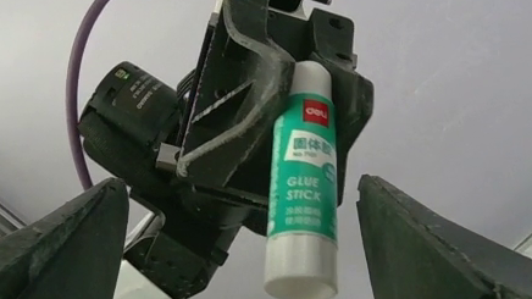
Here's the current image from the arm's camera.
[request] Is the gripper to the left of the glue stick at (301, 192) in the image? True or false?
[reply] True
